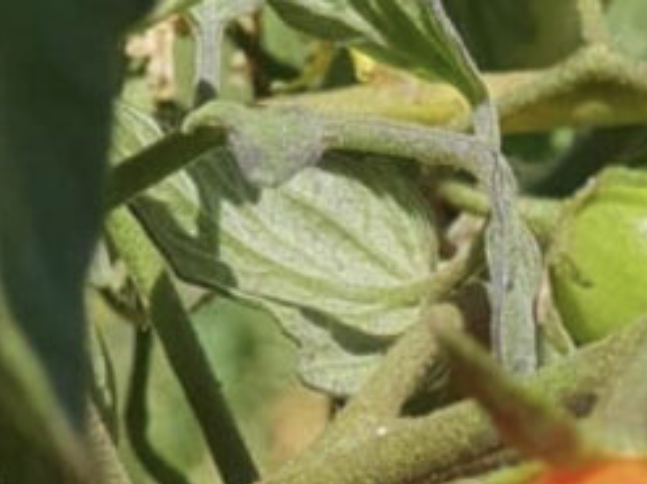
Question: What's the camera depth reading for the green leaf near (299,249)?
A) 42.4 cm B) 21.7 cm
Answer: A) 42.4 cm

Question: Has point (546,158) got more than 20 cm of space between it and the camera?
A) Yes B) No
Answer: A) Yes

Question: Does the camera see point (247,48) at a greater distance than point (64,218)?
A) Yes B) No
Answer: A) Yes

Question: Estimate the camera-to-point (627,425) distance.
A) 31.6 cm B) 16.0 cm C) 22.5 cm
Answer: A) 31.6 cm

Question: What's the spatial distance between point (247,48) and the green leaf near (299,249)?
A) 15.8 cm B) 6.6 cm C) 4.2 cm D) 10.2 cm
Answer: D) 10.2 cm

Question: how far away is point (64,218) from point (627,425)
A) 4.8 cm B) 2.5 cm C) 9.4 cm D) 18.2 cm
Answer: A) 4.8 cm

